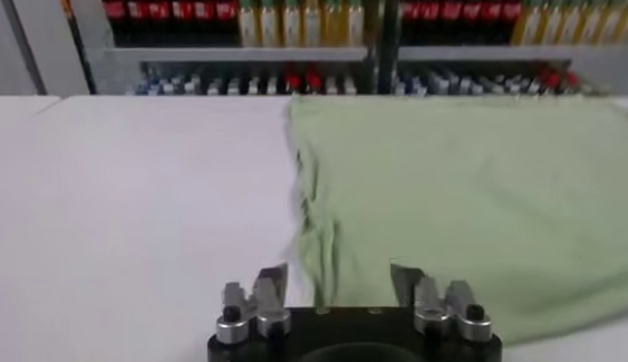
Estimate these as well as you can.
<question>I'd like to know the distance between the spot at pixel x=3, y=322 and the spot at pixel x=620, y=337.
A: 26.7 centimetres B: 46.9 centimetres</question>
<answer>B</answer>
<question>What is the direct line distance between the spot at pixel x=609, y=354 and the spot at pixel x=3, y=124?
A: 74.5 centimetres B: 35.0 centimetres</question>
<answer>A</answer>
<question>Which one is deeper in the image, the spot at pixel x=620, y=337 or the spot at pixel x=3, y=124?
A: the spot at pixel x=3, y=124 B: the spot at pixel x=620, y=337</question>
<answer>A</answer>
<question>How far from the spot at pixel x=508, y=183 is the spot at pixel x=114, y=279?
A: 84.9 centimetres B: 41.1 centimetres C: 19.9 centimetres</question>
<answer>B</answer>
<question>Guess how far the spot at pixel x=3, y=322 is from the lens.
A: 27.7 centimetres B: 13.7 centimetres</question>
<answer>A</answer>
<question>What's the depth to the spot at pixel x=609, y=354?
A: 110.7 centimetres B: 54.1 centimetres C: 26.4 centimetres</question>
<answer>C</answer>
